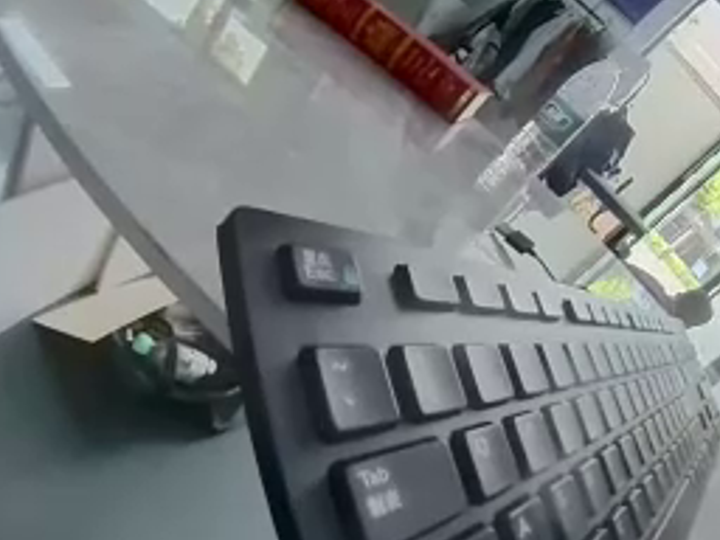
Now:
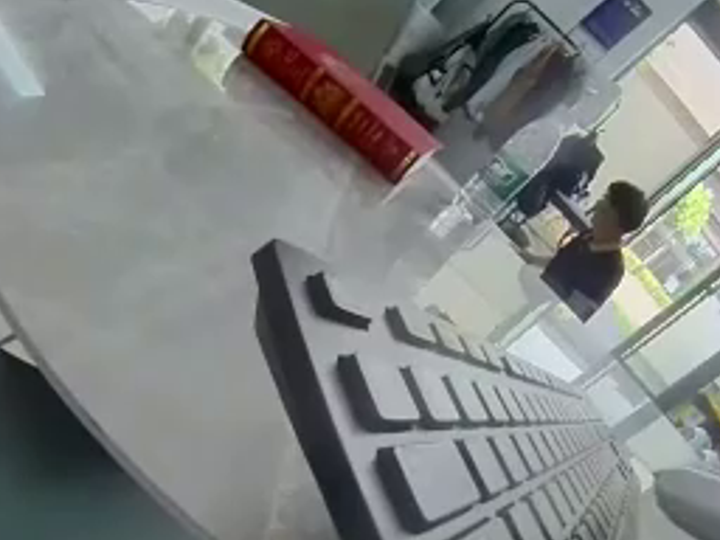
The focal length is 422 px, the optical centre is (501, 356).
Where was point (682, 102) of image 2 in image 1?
[705, 81]
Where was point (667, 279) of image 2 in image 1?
[695, 263]
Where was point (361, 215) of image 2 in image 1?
[427, 140]
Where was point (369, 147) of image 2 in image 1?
[425, 85]
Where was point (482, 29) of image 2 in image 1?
[506, 7]
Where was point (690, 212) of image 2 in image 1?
[717, 193]
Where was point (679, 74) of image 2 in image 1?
[702, 52]
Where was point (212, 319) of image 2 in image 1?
[297, 184]
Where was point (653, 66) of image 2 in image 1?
[677, 43]
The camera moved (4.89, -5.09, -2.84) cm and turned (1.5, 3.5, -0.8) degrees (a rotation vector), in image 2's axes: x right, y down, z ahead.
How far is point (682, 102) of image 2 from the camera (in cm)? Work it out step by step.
Same point in image 1: (705, 81)
Lens distortion: too large to triangulate
Depth by eye ≈ 288.7 cm
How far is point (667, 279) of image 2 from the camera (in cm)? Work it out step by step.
Same point in image 1: (695, 263)
Lens distortion: too large to triangulate
Depth by eye ≈ 350.5 cm
